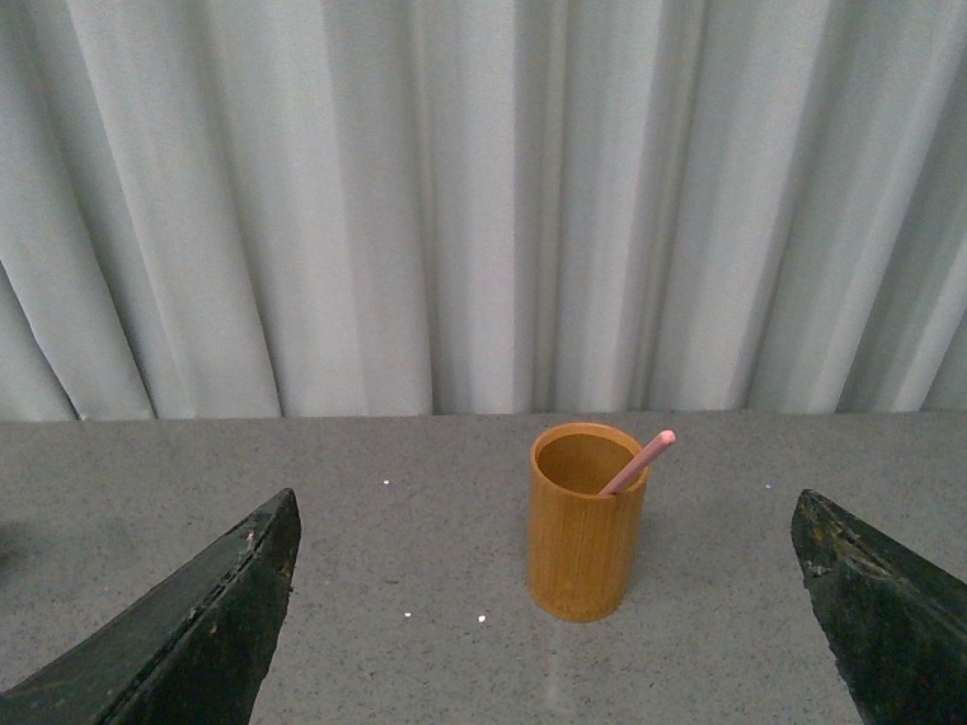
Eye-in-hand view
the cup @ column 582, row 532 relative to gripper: 6 centimeters right; 22 centimeters down; 22 centimeters forward
